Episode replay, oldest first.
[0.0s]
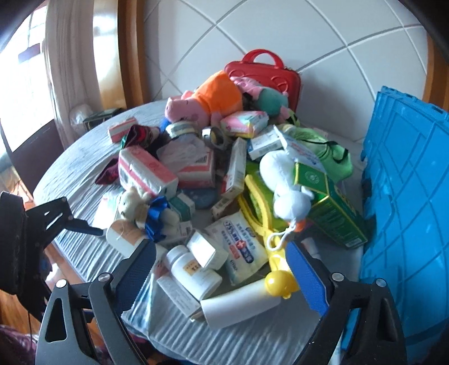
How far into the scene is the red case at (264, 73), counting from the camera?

The red case at (264, 73) sits about 49.4 centimetres away.

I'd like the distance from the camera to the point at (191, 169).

That's 32.3 centimetres.

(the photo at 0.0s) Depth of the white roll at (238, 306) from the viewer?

The camera is 17.9 centimetres from the white roll at (238, 306).

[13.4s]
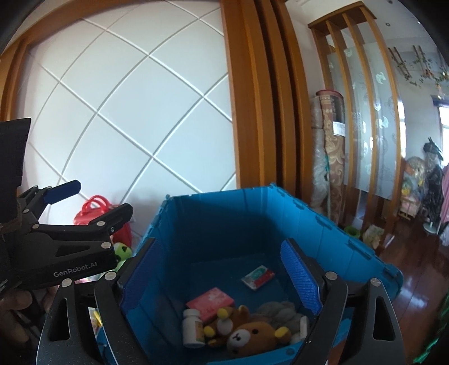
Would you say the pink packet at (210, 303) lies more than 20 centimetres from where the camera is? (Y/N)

Y.

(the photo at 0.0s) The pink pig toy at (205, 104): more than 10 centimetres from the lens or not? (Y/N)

Y.

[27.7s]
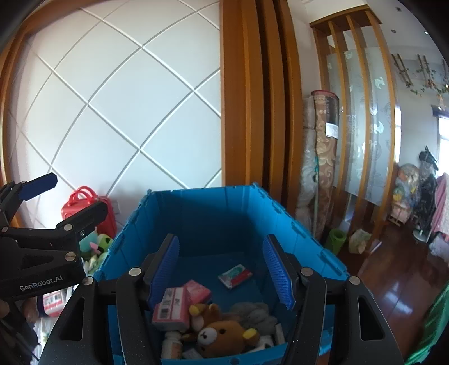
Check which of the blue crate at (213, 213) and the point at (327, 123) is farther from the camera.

The point at (327, 123), I'd say.

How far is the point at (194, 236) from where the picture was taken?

It's roughly 66.5 centimetres from the lens.

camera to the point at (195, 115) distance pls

Maybe 85.3 centimetres.

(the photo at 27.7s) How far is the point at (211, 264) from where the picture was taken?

Its depth is about 64.2 centimetres.

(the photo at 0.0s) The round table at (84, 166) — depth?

About 43.3 centimetres.

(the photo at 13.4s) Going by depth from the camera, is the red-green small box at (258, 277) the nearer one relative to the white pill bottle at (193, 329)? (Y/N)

N.

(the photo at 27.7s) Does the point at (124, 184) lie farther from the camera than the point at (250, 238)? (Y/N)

Y.

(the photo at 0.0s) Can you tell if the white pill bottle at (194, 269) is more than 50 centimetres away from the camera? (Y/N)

N.

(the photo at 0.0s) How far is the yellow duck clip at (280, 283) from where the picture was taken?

It's roughly 16.7 centimetres from the lens.

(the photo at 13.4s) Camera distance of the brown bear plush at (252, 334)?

27.3 centimetres.

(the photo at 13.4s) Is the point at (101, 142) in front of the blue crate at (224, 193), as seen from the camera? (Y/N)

N.

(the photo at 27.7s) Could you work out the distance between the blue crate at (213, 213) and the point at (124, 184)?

Around 54.1 centimetres, point to point.

